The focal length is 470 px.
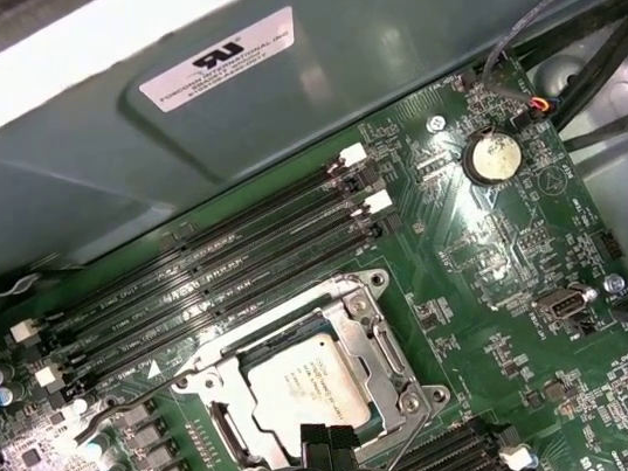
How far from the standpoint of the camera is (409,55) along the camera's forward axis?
0.152 m

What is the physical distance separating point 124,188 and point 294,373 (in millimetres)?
101

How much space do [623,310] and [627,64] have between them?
0.114 m

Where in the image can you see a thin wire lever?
(136,400)

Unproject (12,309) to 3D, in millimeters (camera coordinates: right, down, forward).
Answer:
(-131, 32, 192)

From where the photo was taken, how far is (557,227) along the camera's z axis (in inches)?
7.86

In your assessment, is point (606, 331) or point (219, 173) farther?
point (606, 331)

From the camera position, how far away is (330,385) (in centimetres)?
18.8

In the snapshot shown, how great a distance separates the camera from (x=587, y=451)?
19.9cm

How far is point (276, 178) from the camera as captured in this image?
0.194 meters

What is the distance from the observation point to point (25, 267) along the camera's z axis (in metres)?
0.167

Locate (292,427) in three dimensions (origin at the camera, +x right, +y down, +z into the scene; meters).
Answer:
(-0.009, 0.079, 0.188)

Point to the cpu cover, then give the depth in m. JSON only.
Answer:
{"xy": [378, 348], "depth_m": 0.190}

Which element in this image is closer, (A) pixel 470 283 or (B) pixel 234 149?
(B) pixel 234 149

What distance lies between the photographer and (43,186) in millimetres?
100

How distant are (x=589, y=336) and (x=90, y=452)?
215 millimetres

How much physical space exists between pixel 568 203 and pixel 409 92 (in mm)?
82

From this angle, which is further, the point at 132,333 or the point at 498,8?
the point at 132,333

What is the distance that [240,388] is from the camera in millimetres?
187
